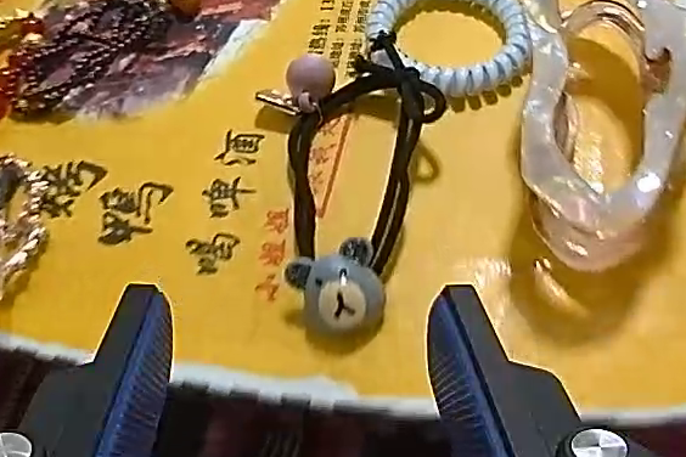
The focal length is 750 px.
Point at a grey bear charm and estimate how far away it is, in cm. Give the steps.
Position in the image: (343, 299)
Edges: (325, 255), (356, 332)
Size in the image = sqrt((356 - 325)^2 + (332 - 255)^2) = 83 px
Physical size: about 2.1 cm
Distance from the camera = focal length * physical size / size in the image = 750 * 2.1 / 83 = 19.0 cm
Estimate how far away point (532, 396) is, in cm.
8.7
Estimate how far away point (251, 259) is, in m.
0.204
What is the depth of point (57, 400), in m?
0.087
